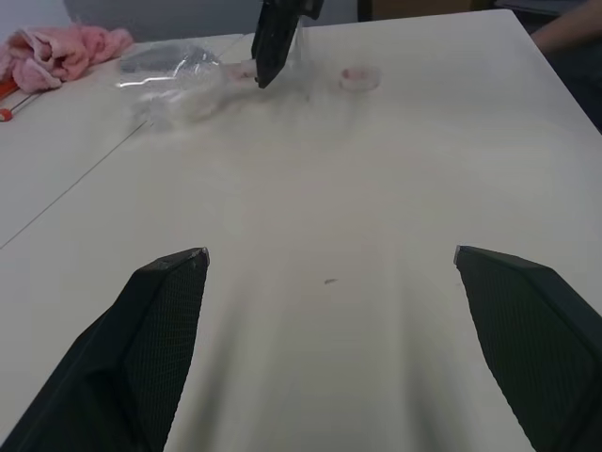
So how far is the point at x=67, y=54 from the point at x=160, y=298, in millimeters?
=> roughly 600 millimeters
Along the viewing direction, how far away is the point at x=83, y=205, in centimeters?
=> roughly 28.1 centimeters
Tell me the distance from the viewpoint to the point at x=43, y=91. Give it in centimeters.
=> roughly 52.2 centimeters
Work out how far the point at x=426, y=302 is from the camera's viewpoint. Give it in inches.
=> roughly 6.8 inches
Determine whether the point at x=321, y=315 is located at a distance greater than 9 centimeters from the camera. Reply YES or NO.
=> YES
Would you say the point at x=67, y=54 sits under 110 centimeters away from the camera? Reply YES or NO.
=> YES
